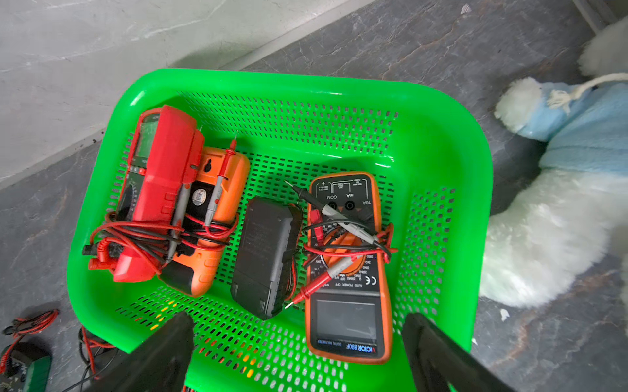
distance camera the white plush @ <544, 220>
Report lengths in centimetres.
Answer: It's 17.4 cm away.
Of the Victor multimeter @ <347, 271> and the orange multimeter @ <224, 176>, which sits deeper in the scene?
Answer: Farther: the orange multimeter
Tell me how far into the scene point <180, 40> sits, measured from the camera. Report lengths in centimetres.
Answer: 29.7 cm, roughly.
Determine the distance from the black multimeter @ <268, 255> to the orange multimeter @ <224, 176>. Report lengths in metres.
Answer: roughly 0.100 m
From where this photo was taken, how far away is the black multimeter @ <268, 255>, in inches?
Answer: The camera is 9.2 in from the black multimeter @ <268, 255>.
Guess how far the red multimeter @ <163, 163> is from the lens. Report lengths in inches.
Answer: The depth is 8.7 in.
